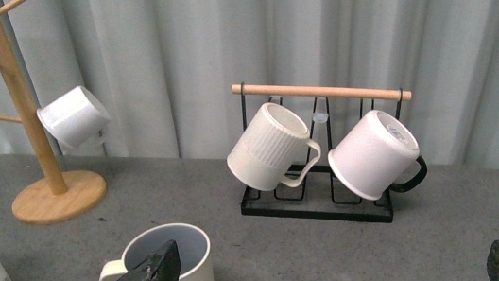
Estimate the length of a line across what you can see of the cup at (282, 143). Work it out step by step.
Actual size ≈ 11.6 cm
Edge pixels: (252, 188), (300, 118)
Size in pixels = sqrt((300 - 252)^2 + (188 - 118)^2) = 85 px
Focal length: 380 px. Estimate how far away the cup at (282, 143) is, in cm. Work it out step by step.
Distance = focal length * actual size / size in pixels = 380 * 11.6 / 85 = 51.9 cm
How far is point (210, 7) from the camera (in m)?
0.571
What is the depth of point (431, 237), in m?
0.525
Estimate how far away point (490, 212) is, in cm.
57.6
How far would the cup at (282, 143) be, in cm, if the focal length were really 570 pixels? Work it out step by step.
Distance = focal length * actual size / size in pixels = 570 * 11.6 / 85 = 77.8 cm
